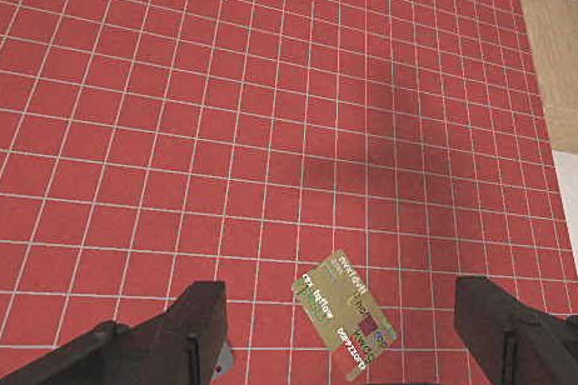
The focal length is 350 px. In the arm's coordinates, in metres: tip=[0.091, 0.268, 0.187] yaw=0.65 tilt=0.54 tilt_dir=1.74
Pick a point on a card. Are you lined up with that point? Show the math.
Card: at (344, 314)
Going straight down, the gripper lands at: (256, 289)
Gap right in the picture: about 0.072 m
Gap up in the picture: about -0.021 m
Picture right, in the arm's axes = (cos(yaw), sin(yaw)) = (cos(0.65), sin(0.65)) = (0.796, 0.605)
Picture up, in the arm's axes = (-sin(yaw), cos(yaw)) = (-0.605, 0.796)
Move = gap right * picture right + gap up * picture up = 0.072 * (0.796, 0.605) + (-0.021) * (-0.605, 0.796) = (0.070, 0.027) m
New position = tip + move = (0.091, 0.268) + (0.070, 0.027) = (0.161, 0.295) m
Length of the move = sqrt(0.070^2 + 0.027^2) = 0.075 m
Lined up (within 0.02 m)? 0.075 >= 0.02, so no
